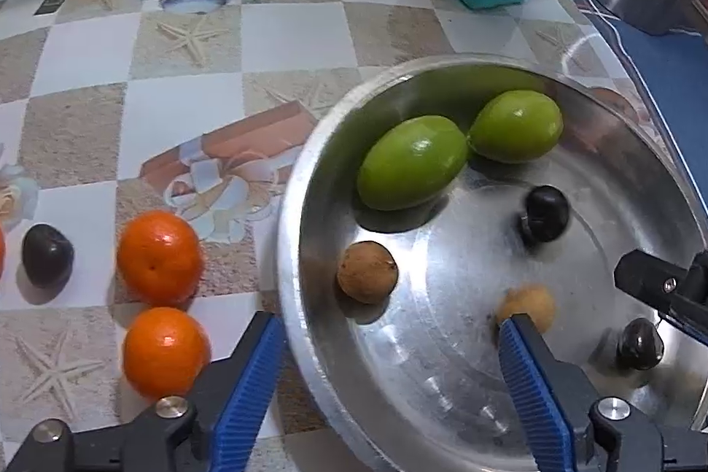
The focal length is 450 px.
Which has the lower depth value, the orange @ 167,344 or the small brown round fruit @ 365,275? Looks like the orange.
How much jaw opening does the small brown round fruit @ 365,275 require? The small brown round fruit @ 365,275: about 0.024 m.
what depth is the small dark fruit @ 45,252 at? I'd estimate 0.146 m.
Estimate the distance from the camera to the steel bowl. It's about 0.176 m away.
